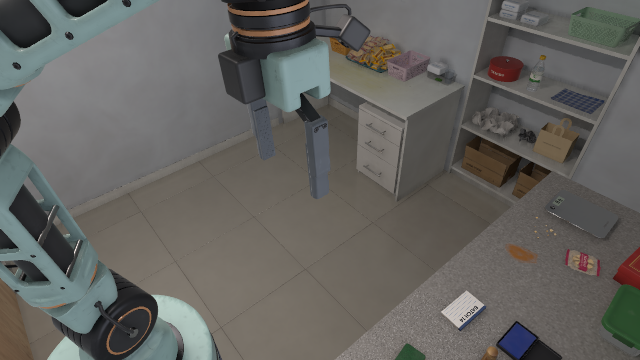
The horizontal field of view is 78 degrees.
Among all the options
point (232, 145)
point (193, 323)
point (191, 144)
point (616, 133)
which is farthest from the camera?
point (232, 145)

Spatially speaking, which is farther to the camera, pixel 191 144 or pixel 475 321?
pixel 191 144

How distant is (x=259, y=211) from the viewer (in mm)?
2892

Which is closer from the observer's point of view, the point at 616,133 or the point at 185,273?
the point at 616,133

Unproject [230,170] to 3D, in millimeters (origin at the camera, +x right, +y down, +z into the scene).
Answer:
(-738, -78, 3259)

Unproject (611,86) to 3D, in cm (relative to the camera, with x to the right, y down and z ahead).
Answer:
(168.8, -54.2, 228.9)

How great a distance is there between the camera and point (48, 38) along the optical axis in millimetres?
288

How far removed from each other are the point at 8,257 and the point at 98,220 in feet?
8.877

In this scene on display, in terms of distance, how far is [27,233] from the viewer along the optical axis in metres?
0.448

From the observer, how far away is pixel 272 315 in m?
2.259

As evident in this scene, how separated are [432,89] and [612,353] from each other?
1889 mm

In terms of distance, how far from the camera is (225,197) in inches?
118.71

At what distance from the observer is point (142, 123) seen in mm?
2888

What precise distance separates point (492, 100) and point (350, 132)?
1230 mm

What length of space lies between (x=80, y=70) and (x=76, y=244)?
7.658 feet

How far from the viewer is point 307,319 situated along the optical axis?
223.5cm

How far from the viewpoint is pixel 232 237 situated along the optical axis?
106.68 inches

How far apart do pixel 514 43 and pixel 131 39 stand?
2.506 meters

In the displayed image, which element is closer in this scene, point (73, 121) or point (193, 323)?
point (193, 323)

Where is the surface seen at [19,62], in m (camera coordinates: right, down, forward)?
(-0.227, -0.089, 0.298)

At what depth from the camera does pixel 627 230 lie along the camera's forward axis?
148.5 cm

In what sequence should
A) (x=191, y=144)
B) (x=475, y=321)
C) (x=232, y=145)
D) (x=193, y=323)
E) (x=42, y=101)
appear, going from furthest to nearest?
1. (x=232, y=145)
2. (x=191, y=144)
3. (x=42, y=101)
4. (x=475, y=321)
5. (x=193, y=323)

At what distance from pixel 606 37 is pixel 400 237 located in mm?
1575
